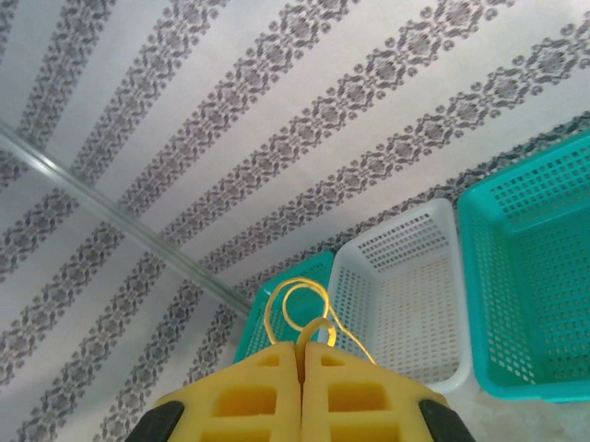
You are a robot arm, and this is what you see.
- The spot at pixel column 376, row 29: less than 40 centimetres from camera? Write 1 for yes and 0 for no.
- 0
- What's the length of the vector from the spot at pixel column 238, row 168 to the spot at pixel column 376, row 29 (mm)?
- Roughly 382 millimetres.
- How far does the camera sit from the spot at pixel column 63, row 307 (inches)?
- Estimated at 31.8 inches.
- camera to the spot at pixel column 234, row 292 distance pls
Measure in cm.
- Its depth is about 111.1 centimetres.
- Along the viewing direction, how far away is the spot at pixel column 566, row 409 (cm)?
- That's 40.7 centimetres.
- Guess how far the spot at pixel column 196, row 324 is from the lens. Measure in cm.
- That's 101.8 centimetres.
